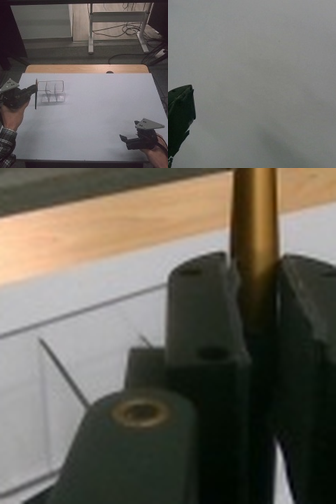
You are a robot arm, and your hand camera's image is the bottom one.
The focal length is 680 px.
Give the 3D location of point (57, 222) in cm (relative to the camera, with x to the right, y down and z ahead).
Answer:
(-7.9, -8.2, 50.6)

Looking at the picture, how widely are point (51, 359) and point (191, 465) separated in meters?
0.166

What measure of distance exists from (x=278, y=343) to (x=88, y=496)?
0.052 m

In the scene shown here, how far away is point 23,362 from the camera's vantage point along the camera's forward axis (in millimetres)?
241

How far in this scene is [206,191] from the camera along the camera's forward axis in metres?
0.554

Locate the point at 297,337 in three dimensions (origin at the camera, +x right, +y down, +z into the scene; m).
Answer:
(0.019, 0.000, 0.096)

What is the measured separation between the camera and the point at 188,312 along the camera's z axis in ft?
0.320

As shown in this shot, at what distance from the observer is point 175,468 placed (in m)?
0.069

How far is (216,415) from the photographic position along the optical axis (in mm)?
85

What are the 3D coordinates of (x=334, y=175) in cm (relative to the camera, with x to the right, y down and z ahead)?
(14.4, -13.8, 58.4)

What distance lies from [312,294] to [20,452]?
0.647ft

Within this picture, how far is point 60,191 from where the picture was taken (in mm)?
1778

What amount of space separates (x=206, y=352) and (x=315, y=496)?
0.078ft

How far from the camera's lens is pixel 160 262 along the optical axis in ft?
1.469

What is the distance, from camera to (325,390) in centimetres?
8.3

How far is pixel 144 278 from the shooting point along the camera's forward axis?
43.3 centimetres

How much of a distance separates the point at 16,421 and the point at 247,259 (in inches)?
6.71
